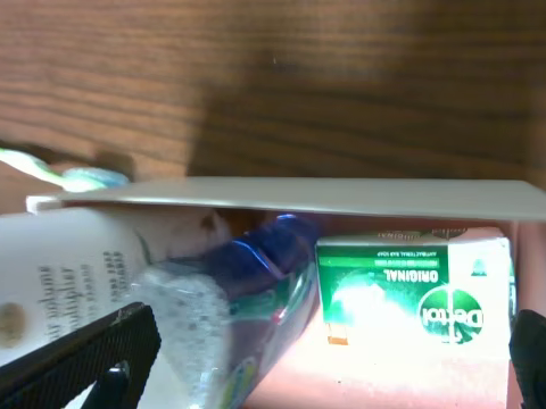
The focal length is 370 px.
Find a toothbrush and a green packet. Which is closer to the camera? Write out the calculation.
Toothbrush: pixel (83, 180), depth ≈ 23.2 cm
Green packet: pixel (416, 285), depth ≈ 15.9 cm
Depths: 15.9 < 23.2
Answer: green packet
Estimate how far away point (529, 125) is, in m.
0.17
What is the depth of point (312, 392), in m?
0.22
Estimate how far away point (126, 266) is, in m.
0.13
